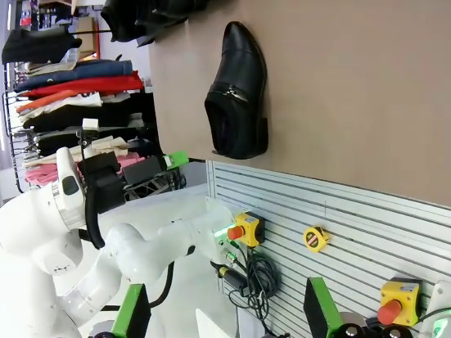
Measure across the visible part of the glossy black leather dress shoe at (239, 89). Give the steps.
True size ≈ 9.9 cm
Edge pixels: (209, 91), (263, 89)
Size in pixels = √((263 − 209)² + (91 − 89)²) = 54 px
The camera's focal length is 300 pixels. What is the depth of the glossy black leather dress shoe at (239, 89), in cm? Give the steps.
Distance = focal length × true size / size in pixels = 300 × 9.9 / 54 = 55.0 cm
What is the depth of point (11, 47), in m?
1.414
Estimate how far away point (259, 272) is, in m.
0.903
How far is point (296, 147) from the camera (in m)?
0.510
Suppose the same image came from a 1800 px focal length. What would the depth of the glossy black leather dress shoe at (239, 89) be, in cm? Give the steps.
Distance = focal length × true size / size in pixels = 1800 × 9.9 / 54 = 330.0 cm
